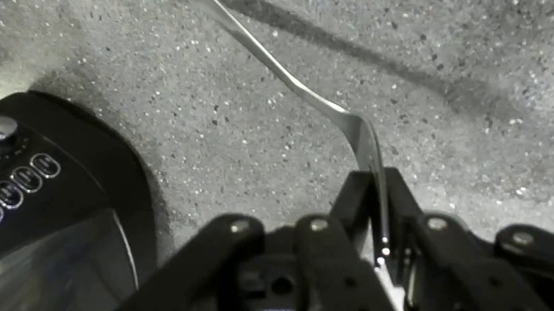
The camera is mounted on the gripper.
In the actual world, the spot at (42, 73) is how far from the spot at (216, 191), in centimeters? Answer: About 16.6 cm.
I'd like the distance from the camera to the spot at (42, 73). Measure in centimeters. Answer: About 39.5 cm.
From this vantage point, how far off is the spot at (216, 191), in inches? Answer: About 14.4 in.
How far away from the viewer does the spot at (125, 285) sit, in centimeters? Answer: About 41.8 cm.
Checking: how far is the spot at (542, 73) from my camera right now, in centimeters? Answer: About 21.0 cm.
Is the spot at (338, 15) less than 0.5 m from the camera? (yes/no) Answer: Yes.
